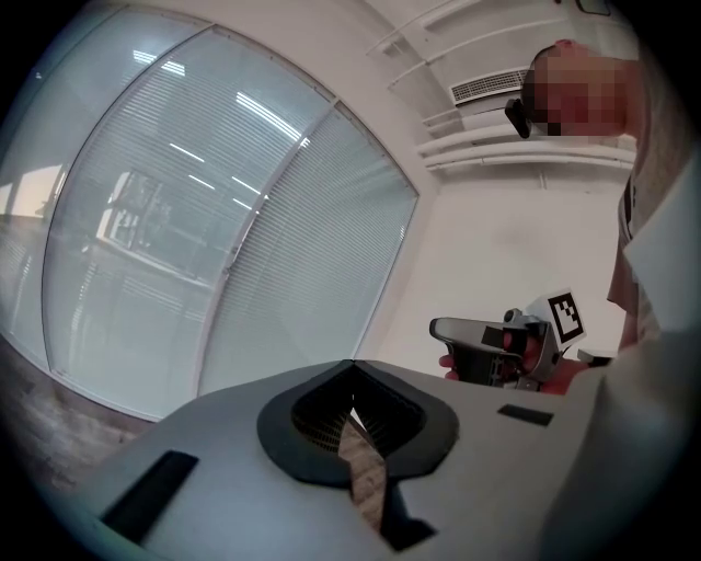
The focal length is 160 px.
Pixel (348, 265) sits 1159 millimeters from the camera.
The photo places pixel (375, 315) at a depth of 1415 millimeters.
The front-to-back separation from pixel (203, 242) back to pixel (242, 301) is 171 millimeters.
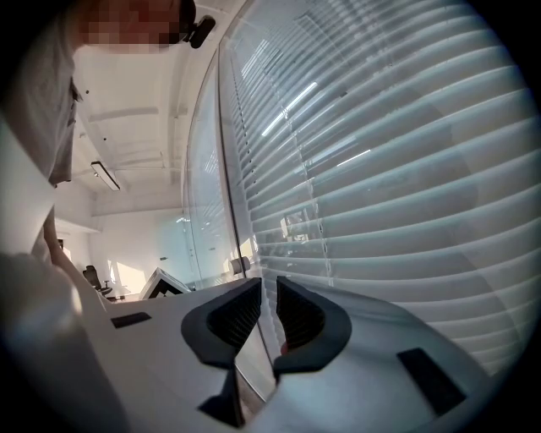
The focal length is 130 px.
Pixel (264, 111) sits 193 millimeters from the camera.
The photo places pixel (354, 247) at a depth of 109 millimeters.
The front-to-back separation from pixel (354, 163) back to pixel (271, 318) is 127 millimeters.
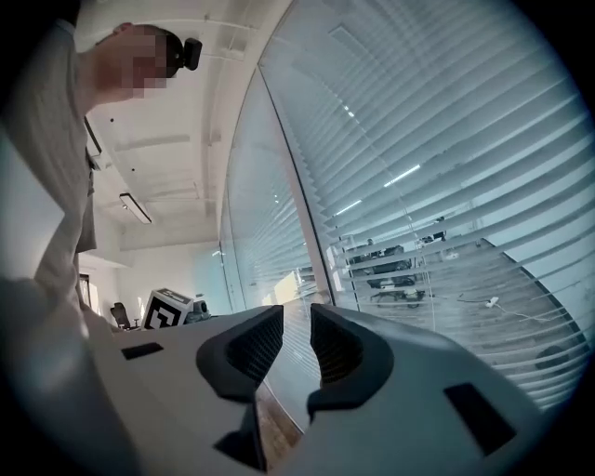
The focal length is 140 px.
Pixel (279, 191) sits 431 millimeters from the camera.
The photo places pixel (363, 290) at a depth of 229 millimeters.
